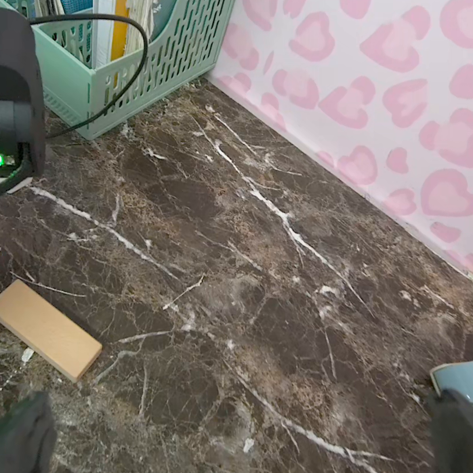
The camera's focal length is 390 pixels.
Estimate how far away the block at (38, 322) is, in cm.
31.5
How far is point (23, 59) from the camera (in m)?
0.164
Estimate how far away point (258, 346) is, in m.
0.368
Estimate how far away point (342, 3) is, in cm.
47.6
